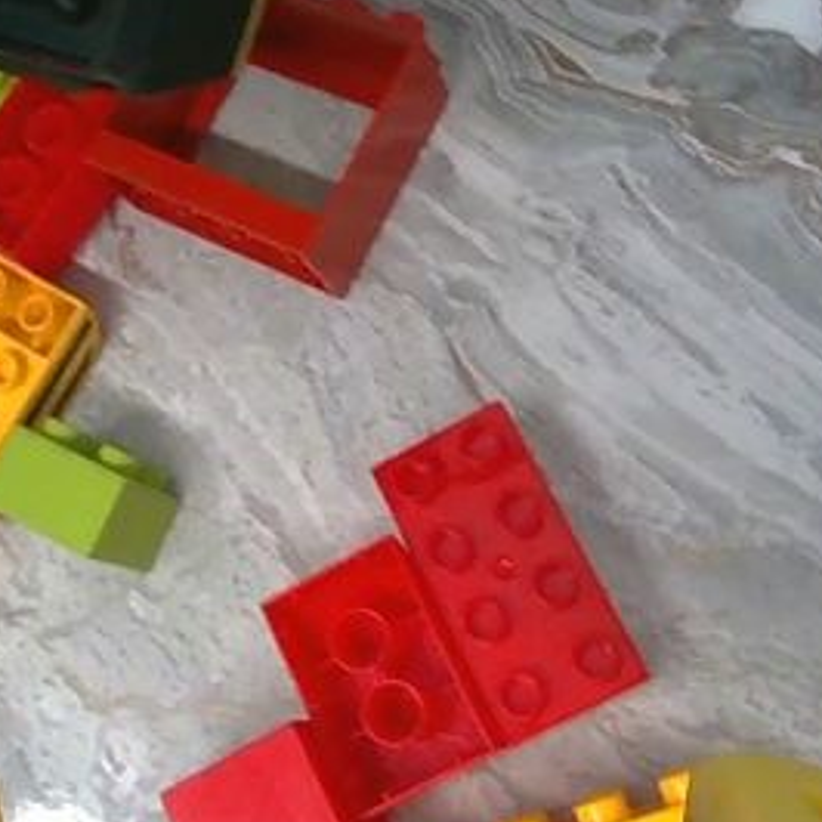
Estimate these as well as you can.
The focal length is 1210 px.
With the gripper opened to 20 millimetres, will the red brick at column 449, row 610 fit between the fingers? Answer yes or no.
no
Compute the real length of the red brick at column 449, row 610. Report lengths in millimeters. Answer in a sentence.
The estimate for the length of the red brick at column 449, row 610 is 61 millimetres.
